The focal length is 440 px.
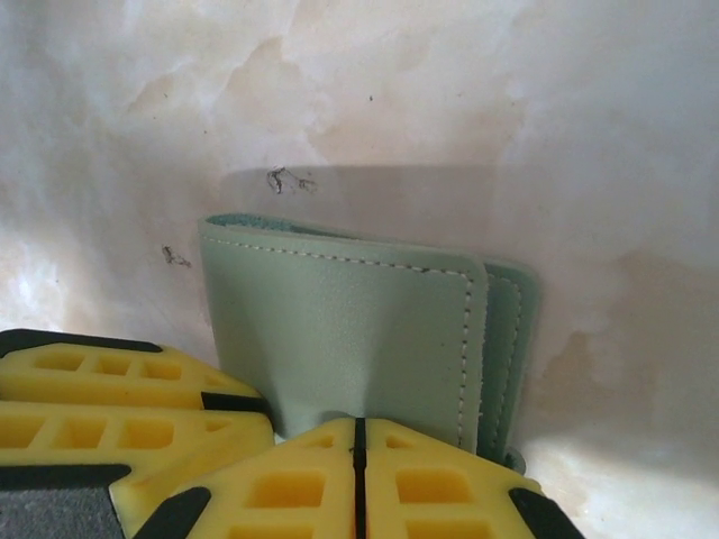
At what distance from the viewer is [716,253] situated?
0.070 meters

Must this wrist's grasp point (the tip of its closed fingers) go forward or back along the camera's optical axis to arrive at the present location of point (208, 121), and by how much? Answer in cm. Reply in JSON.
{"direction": "forward", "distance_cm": 2.0}

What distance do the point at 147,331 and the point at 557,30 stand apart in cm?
15.2

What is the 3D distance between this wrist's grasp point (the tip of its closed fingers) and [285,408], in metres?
0.025

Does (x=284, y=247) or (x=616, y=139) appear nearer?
(x=616, y=139)

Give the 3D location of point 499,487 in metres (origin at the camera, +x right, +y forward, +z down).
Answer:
(0.020, 0.063, 0.031)

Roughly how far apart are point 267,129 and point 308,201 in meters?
0.020

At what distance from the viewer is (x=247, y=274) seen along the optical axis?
0.101 meters

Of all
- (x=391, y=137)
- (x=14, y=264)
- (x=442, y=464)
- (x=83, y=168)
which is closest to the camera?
(x=442, y=464)

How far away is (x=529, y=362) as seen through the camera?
0.299 feet

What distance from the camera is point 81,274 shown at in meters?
0.169

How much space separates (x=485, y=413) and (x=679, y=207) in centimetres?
5.3

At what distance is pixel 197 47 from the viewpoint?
0.108 m

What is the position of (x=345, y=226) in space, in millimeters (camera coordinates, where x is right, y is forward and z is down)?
(-3, 103, -11)

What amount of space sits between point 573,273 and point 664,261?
0.014 metres

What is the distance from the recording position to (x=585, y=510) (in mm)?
96

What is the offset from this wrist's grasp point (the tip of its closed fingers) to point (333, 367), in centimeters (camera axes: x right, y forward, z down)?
(-0.6, 0.3, -1.5)

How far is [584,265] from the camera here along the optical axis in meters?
0.080

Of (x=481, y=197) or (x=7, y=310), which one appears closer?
(x=481, y=197)

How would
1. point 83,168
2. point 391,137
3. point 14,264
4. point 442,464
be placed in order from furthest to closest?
point 14,264, point 83,168, point 391,137, point 442,464

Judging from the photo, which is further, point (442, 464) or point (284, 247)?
point (284, 247)

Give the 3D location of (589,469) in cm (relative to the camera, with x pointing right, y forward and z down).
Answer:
(4.8, 9.2, 4.1)

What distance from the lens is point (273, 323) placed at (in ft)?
0.333

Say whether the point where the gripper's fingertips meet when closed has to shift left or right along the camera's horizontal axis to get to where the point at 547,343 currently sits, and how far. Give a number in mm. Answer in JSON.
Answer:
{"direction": "right", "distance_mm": 37}

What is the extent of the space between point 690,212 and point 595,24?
3.3 centimetres

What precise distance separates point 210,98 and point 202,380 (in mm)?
72

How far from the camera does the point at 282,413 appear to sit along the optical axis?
4.37 inches
